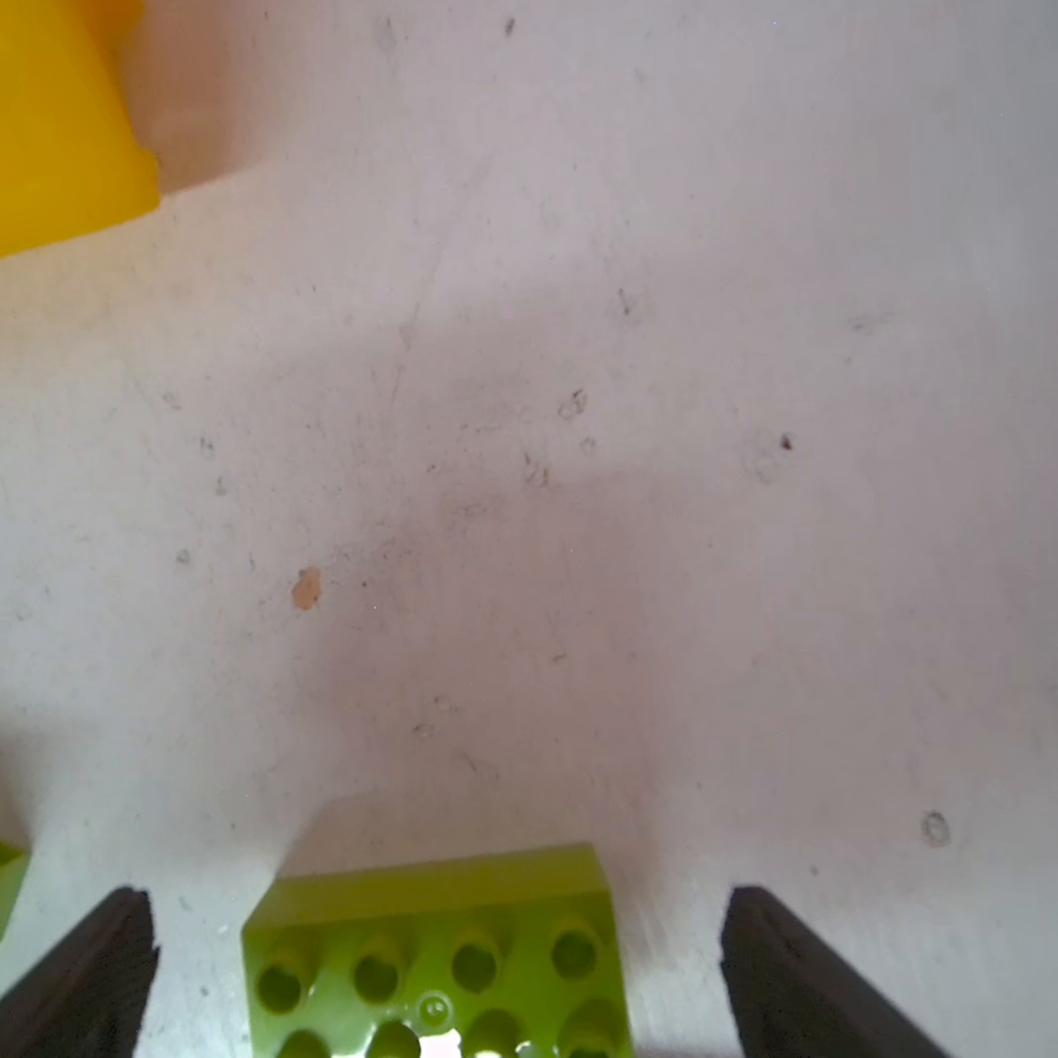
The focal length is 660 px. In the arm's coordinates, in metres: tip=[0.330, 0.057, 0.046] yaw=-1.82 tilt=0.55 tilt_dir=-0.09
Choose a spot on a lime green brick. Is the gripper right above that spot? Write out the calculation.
Lime green brick: pixel (433, 991)
Where the gripper would land: (441, 835)
Offset right in the picture ≈ -0.001 m
Offset up in the picture ≈ -0.018 m
Picture right, in the arm's axes = (cos(yaw), sin(yaw)) = (cos(-1.82), sin(-1.82)) = (-0.247, -0.969)
Picture up, in the arm's axes = (-sin(yaw), cos(yaw)) = (0.969, -0.247)
Move = offset right × picture right + offset up × picture up = -0.001 × (-0.247, -0.969) + (-0.018) × (0.969, -0.247) = (-0.017, 0.005) m
Goal = tip + move = (0.330, 0.057) + (-0.017, 0.005) = (0.313, 0.062) m
Distance to move = √((-0.017)² + 0.005²) = 0.018 m
Lined up (within 0.02 m)? 0.018 < 0.02, so yes
